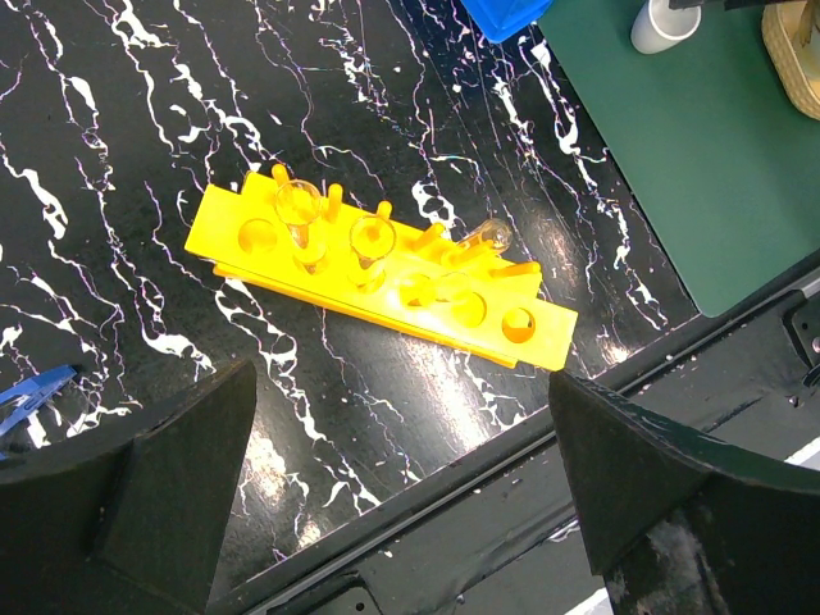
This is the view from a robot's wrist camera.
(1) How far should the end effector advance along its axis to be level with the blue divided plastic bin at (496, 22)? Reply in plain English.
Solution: To be level with the blue divided plastic bin at (496, 22), the gripper must still advance 334 millimeters.
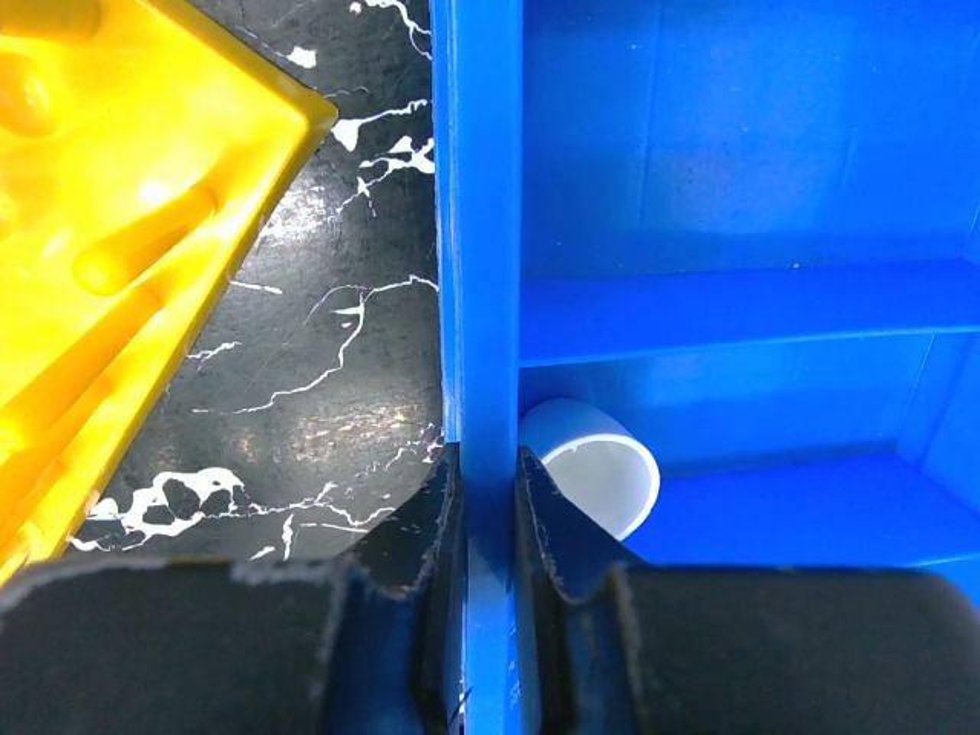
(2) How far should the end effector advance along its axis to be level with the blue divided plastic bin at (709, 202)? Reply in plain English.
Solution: To be level with the blue divided plastic bin at (709, 202), the gripper must still advance 77 millimeters.
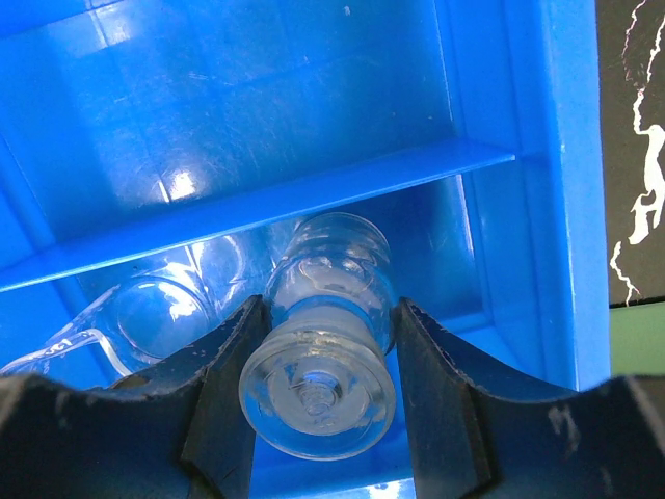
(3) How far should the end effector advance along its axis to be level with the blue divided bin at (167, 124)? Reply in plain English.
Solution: To be level with the blue divided bin at (167, 124), the gripper must still advance 64 millimeters.
